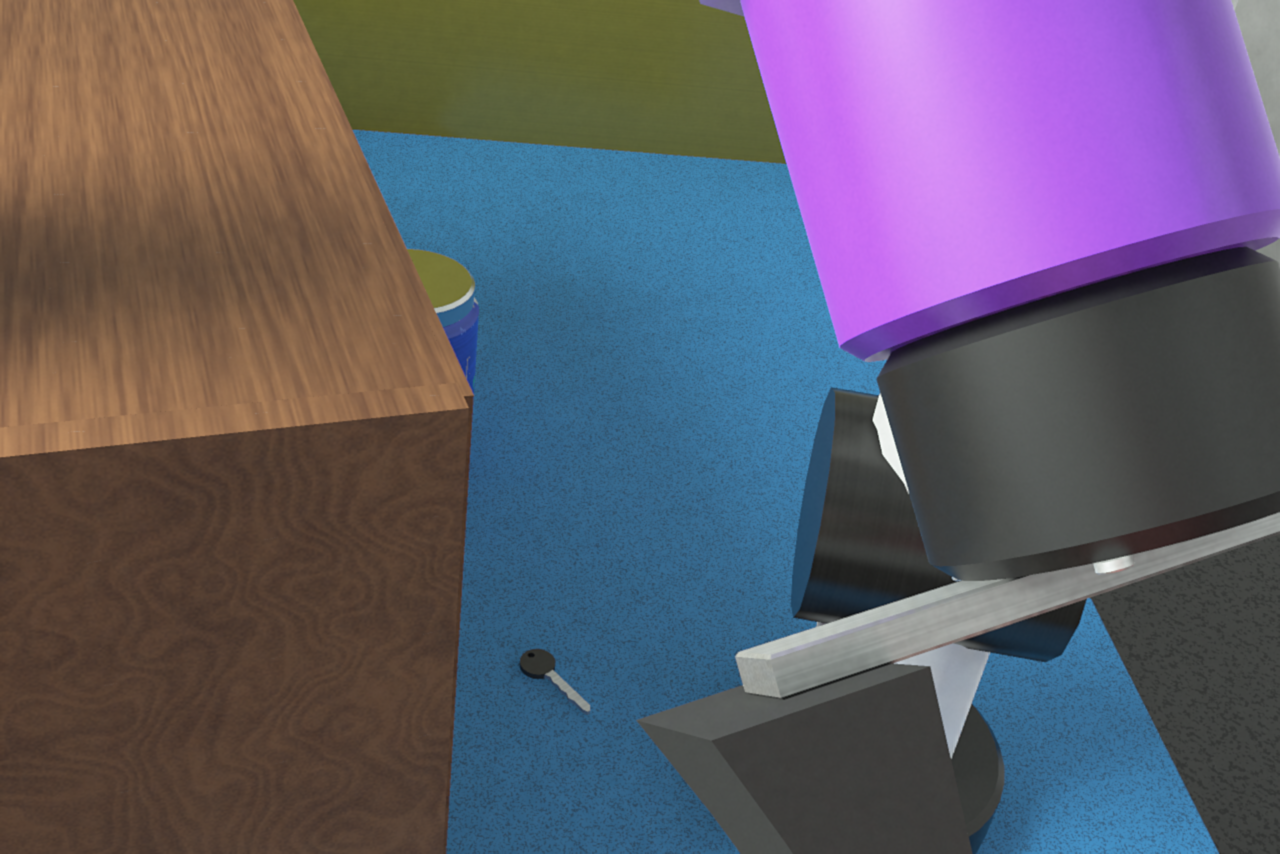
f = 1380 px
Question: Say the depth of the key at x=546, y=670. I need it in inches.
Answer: About 29.2 in

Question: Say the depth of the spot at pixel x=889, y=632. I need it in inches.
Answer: About 7.1 in

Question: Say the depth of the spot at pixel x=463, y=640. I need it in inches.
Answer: About 29.9 in

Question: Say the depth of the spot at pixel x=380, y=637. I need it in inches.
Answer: About 18.3 in

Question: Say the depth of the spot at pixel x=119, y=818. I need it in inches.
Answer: About 18.6 in

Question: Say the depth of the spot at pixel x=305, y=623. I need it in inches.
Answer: About 17.7 in

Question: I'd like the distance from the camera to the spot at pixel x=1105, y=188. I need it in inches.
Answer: About 6.7 in

